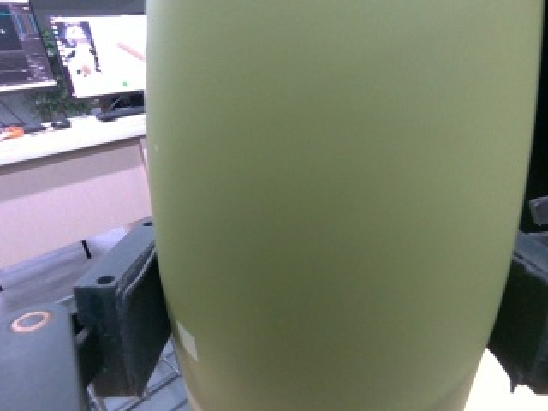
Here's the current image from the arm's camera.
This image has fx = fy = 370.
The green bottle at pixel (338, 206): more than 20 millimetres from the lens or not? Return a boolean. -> true
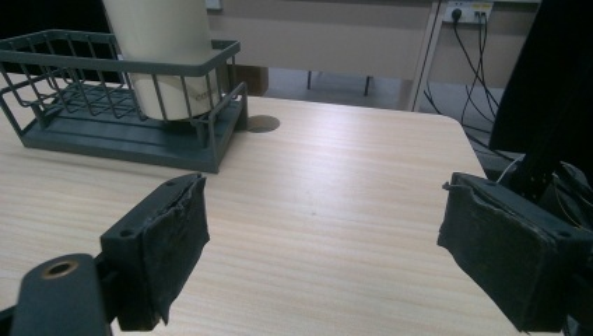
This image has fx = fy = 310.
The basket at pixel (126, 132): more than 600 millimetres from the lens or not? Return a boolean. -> false
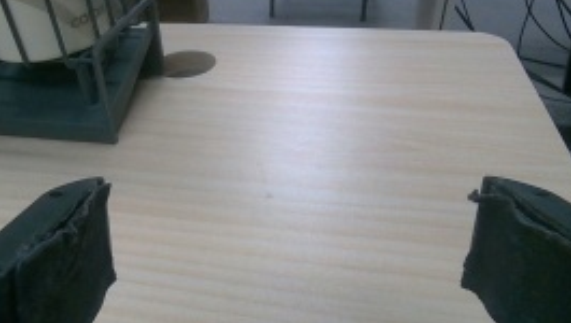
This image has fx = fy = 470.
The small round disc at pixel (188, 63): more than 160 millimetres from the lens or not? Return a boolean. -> true
